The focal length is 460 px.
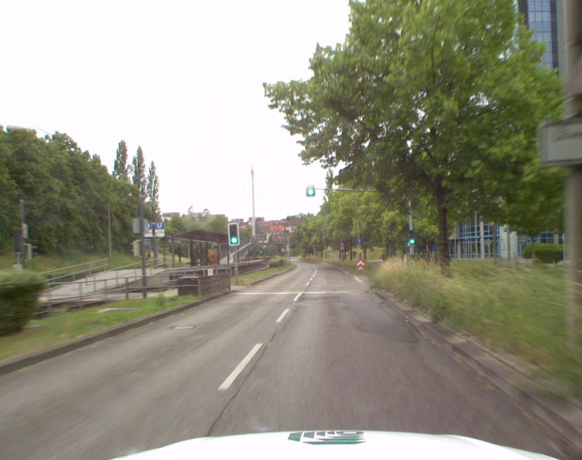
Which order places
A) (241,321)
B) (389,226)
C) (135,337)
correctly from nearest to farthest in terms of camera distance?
1. (135,337)
2. (241,321)
3. (389,226)

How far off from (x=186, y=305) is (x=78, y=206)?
61336 mm

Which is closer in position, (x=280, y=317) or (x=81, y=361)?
(x=81, y=361)

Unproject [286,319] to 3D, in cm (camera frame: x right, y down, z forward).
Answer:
(-8, 240, 1251)

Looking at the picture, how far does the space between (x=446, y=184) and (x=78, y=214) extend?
214 ft

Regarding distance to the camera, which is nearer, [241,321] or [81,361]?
[81,361]

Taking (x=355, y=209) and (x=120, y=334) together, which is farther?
(x=355, y=209)

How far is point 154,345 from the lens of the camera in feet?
29.0

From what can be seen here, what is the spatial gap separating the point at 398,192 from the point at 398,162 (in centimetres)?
206

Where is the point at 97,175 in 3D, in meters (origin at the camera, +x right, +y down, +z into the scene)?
(-31.46, -8.62, 78.87)

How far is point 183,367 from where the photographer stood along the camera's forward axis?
685 cm

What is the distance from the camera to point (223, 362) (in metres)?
7.09

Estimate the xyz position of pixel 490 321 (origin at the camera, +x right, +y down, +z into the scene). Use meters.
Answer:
(3.06, 1.38, 6.84)

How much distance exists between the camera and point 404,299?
12.1m

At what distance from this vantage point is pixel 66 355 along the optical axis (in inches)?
317

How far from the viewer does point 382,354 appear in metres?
7.38

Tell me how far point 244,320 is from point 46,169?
186ft

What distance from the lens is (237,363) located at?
6978mm

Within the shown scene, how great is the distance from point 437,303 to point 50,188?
194 feet

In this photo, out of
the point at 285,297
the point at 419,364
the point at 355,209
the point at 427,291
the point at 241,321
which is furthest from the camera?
the point at 355,209

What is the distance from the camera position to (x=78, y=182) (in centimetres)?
7132

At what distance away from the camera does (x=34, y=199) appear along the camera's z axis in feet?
184

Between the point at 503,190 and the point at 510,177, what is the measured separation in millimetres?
604
